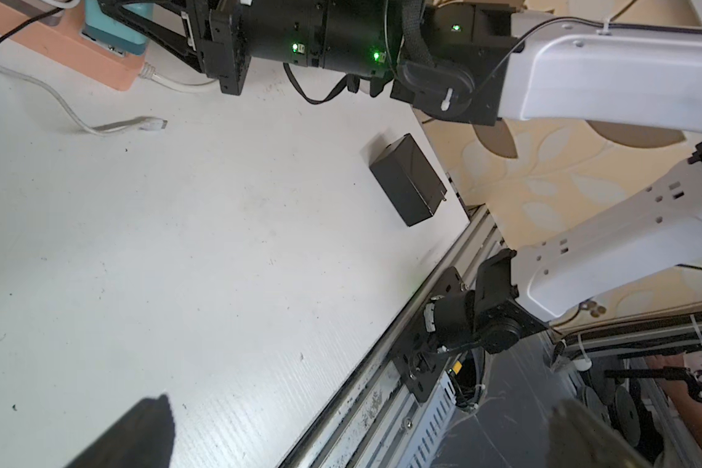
Need the farther of the teal charger block and the small black box at (x=404, y=173) from the camera.
A. the small black box
B. the teal charger block
A. the small black box
For the small black box at (x=404, y=173), is its width over 10 centimeters?
A. No
B. Yes
A. No
Between the teal charger block at (x=104, y=29) and the small black box at (x=404, y=173), how far is it?
A. 36 centimeters
B. 22 centimeters
A. 36 centimeters
